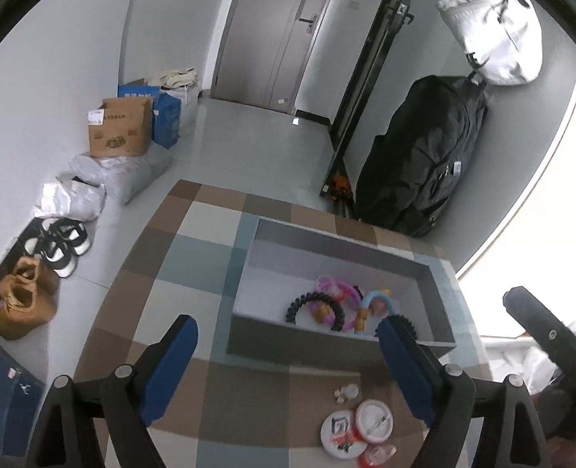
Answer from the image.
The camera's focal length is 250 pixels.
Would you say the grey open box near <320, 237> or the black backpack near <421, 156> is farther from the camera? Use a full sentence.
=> Between the grey open box near <320, 237> and the black backpack near <421, 156>, the greater distance from the camera belongs to the black backpack.
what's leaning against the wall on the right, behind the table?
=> a black backpack
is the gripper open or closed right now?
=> the gripper is open, with its jaws spread wide apart.
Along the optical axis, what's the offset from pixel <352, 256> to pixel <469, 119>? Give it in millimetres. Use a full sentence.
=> Depth-wise, pixel <469, 119> exceeds pixel <352, 256> by 132 millimeters.
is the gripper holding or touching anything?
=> no, it doesn't look like it's holding anything.
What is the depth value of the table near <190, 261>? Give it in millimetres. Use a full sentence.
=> The table near <190, 261> has a depth from the camera of 228 millimeters.
